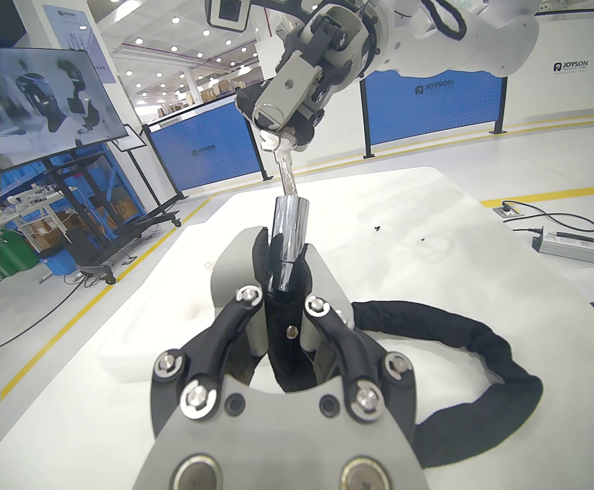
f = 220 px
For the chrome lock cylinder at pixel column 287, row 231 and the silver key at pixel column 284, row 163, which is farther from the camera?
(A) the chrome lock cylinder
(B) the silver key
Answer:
(B) the silver key
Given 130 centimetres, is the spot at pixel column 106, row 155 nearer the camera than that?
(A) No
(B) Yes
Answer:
(A) No
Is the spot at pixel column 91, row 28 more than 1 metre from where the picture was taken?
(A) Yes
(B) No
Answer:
(A) Yes
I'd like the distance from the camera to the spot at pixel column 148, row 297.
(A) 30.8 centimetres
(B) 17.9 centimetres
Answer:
(A) 30.8 centimetres
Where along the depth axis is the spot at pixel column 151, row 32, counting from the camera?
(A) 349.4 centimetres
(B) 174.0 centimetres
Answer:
(A) 349.4 centimetres
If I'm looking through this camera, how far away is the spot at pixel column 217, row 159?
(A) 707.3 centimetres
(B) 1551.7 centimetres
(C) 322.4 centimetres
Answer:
(C) 322.4 centimetres
